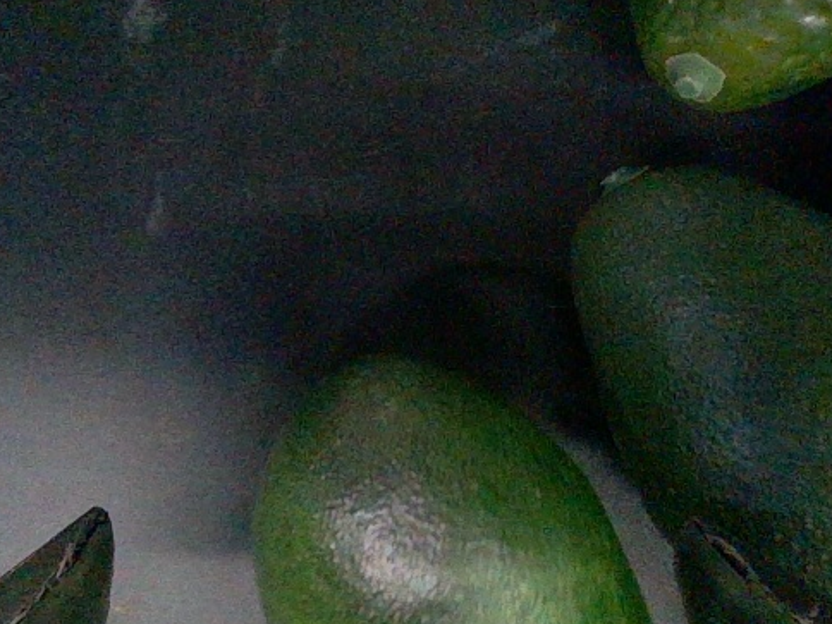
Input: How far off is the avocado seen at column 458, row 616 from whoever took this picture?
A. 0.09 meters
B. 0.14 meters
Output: A.
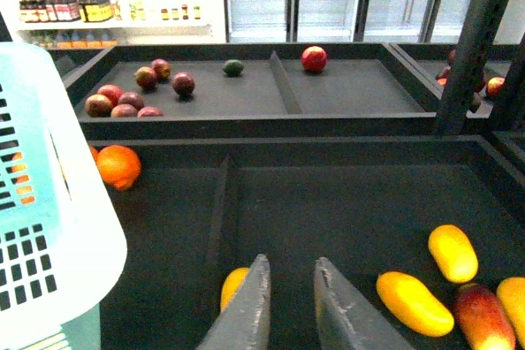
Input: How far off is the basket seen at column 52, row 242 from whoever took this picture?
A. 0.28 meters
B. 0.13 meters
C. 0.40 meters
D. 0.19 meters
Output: C.
